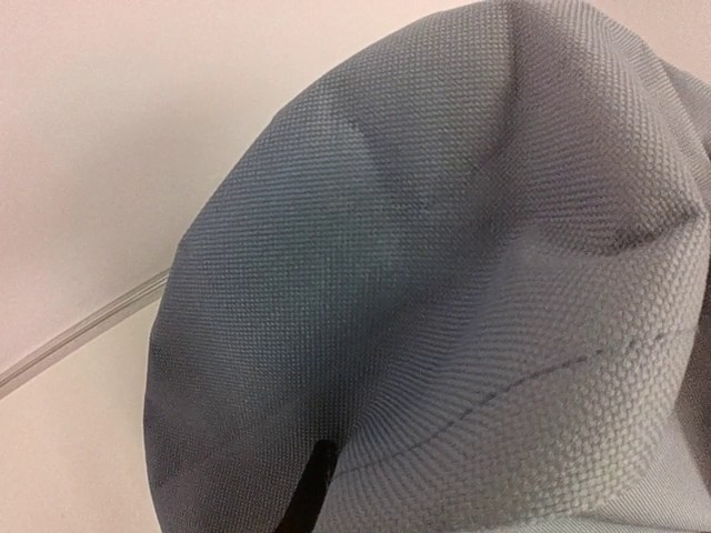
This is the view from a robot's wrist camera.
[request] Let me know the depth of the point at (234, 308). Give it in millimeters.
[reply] The camera is 91 millimeters from the point at (234, 308).
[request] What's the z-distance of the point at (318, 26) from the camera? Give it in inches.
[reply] Its depth is about 15.4 inches.
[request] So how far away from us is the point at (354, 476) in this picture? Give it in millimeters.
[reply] Its depth is about 70 millimeters.
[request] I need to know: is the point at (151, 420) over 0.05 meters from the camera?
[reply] yes
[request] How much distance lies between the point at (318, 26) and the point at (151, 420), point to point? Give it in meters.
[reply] Roughly 0.437 meters.
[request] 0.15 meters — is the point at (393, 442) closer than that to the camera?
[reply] yes
